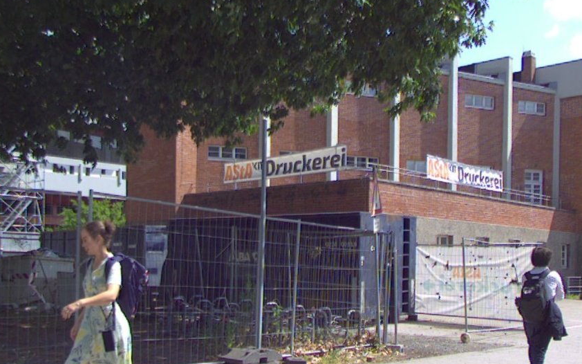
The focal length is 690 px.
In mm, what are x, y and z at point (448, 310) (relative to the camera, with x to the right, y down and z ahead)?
(4060, 3197, 17772)

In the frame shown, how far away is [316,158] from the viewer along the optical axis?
957 inches

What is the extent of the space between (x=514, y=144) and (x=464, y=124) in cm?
313

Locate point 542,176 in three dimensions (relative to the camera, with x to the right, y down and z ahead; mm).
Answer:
(12854, -211, 36394)

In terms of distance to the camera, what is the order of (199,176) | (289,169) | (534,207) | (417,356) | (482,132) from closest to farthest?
(417,356) < (289,169) < (199,176) < (534,207) < (482,132)

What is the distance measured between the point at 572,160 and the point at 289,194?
60.6 ft

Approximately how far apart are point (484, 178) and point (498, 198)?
0.98 meters

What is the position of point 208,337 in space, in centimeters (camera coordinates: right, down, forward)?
(-139, 251, 1134)

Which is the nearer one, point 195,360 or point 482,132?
point 195,360

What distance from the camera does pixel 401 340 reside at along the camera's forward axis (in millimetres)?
13116

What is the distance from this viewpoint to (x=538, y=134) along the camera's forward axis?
119 ft

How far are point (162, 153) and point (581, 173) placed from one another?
21.2m

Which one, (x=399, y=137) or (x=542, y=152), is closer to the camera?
(x=399, y=137)

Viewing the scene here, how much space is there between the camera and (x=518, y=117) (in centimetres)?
3624

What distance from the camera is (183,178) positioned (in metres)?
28.4

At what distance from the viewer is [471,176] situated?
2794cm

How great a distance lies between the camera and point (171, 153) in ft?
93.3

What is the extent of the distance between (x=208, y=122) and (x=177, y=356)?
991cm

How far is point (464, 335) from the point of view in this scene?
45.0 feet

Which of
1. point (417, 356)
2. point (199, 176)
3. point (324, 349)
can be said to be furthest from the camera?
point (199, 176)

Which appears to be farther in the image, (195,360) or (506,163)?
(506,163)

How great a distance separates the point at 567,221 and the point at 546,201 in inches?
87.8

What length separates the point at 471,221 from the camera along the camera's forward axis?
2707cm
